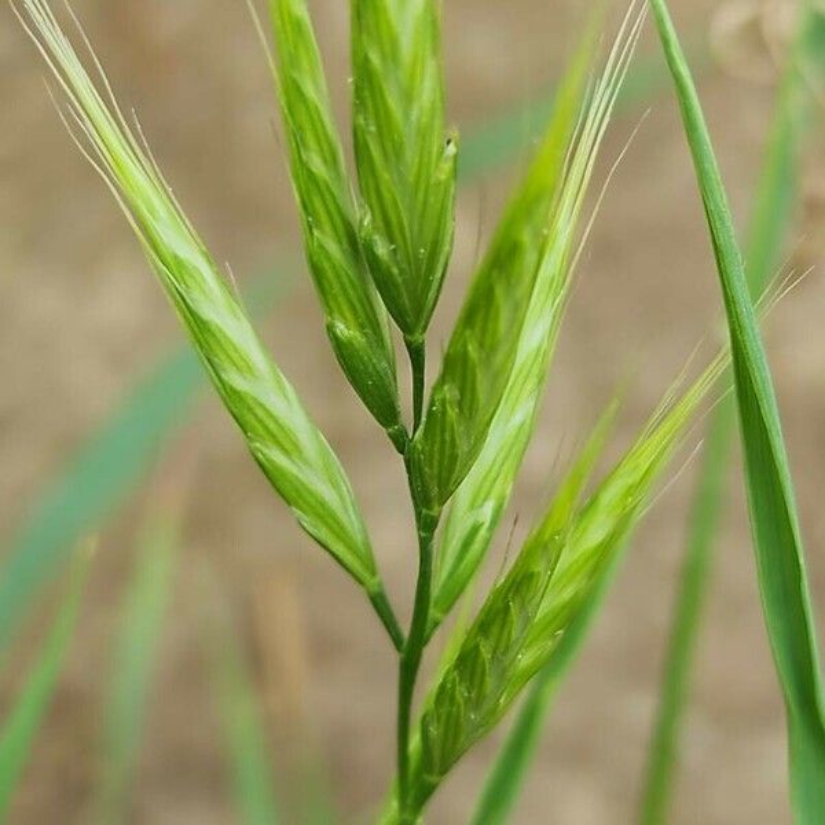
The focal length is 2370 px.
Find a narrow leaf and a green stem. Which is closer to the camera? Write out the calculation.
Narrow leaf: at (136, 664), depth ≈ 19.2 cm
Green stem: at (414, 662), depth ≈ 10.7 cm
Compare the depths: 10.7 < 19.2
Answer: green stem
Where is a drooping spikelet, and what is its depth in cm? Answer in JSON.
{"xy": [494, 312], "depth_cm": 10.1}
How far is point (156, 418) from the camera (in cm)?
18.8
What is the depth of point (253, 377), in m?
0.111
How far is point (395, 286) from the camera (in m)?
0.103
